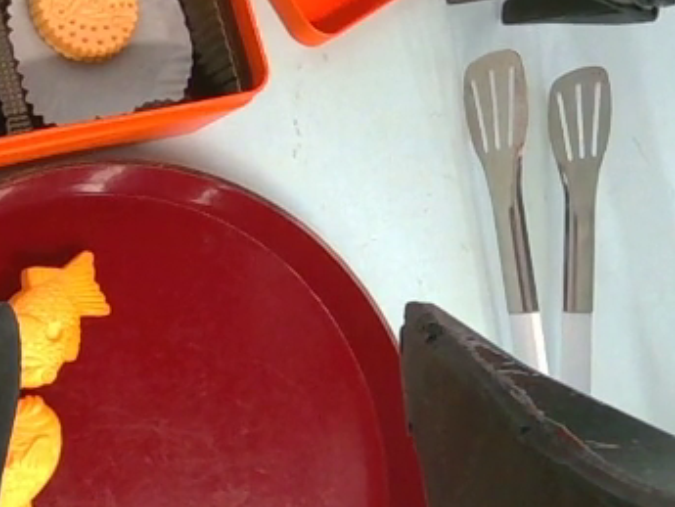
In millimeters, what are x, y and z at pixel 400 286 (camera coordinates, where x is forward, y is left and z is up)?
(456, -31, -17)

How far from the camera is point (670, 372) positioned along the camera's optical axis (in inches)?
22.84

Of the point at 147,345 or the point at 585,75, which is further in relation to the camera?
the point at 585,75

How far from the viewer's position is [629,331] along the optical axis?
561mm

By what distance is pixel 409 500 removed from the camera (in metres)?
0.42

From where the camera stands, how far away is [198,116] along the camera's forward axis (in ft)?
1.11

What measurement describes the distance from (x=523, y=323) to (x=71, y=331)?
27.4cm

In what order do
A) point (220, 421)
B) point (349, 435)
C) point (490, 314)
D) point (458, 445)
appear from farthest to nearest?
point (490, 314), point (349, 435), point (220, 421), point (458, 445)

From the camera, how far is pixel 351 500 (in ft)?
1.37

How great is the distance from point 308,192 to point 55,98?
0.14m

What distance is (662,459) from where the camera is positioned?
0.08 m

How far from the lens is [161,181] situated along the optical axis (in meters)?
0.36

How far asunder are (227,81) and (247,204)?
57 mm

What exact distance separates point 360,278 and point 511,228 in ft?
0.36

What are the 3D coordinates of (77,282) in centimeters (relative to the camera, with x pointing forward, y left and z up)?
(33.8, 10.8, -1.2)

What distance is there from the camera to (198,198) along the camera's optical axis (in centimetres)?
37.7

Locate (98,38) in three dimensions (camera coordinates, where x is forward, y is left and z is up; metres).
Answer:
(0.351, 0.104, 0.093)

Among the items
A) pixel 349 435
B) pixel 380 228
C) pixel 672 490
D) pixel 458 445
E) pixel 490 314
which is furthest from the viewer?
pixel 490 314

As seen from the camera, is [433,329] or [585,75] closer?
[433,329]

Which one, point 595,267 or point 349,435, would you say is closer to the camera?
point 349,435

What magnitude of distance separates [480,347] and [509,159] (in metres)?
0.41

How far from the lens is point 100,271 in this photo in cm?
35.4

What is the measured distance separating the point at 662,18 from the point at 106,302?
1.523 ft
